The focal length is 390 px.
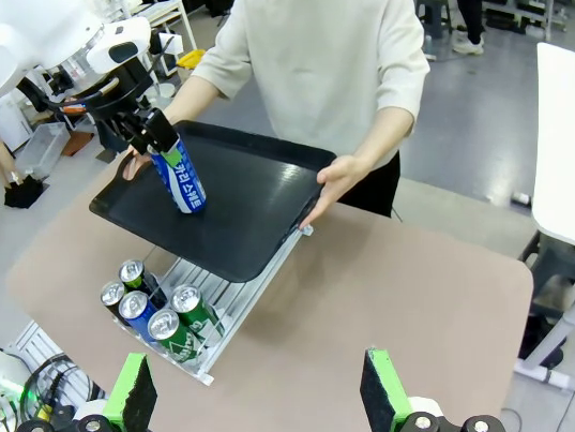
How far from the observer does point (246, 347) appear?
0.65 metres

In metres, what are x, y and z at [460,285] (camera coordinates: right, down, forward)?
(0.322, 0.125, 0.662)

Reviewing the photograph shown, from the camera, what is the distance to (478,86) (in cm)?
270.5

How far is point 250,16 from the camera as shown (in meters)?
0.76

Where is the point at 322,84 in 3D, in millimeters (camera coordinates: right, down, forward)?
(76, -278, 789)

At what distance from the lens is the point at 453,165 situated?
7.066 feet

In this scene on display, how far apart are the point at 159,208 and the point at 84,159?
2725 millimetres

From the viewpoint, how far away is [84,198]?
3.443 ft

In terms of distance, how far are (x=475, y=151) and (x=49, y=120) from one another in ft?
12.35

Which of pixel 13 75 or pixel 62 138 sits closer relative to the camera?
pixel 13 75

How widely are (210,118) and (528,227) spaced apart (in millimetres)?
2334

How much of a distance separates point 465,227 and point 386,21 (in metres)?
1.43

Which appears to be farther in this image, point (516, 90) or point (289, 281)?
point (516, 90)

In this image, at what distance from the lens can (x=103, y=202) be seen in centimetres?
69.1

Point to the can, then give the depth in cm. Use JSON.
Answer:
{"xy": [181, 180], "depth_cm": 55.8}

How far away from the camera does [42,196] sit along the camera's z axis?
2.70 m

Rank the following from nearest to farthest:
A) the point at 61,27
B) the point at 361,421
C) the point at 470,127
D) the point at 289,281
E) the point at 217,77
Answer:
the point at 61,27, the point at 361,421, the point at 289,281, the point at 217,77, the point at 470,127

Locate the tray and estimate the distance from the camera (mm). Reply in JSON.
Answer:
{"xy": [245, 199], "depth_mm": 628}

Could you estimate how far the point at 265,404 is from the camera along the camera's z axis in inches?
22.70
